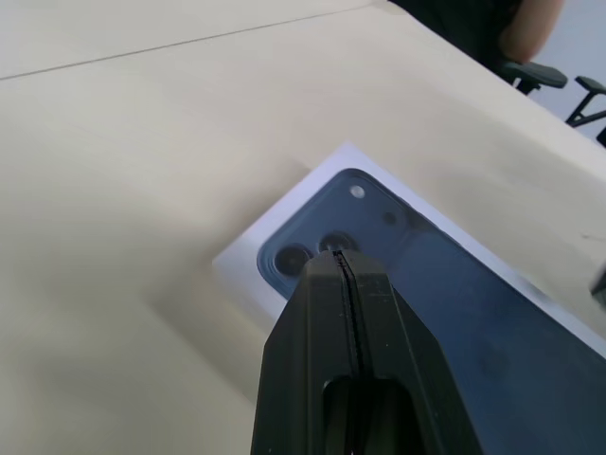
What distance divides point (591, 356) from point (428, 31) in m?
0.446

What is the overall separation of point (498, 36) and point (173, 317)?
3.272ft

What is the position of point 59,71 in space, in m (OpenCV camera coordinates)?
(-0.136, -0.089, 0.206)

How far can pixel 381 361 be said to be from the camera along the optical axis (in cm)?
5.9

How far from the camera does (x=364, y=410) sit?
6.0 cm

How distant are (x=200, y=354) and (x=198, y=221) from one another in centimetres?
6.1

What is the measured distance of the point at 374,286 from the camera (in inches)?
2.85

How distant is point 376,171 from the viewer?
203 millimetres

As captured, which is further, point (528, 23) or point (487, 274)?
point (528, 23)

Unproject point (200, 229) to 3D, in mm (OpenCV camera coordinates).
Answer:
(-47, 0, 171)

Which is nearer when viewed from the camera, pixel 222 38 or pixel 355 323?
pixel 355 323

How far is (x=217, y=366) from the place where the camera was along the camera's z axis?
14.1 centimetres

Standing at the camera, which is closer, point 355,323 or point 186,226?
point 355,323

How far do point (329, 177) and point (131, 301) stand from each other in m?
0.103

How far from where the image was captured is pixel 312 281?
2.94 inches

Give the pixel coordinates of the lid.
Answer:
(426, 285)

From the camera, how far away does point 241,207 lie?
0.608ft

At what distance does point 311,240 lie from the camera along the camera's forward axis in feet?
0.511
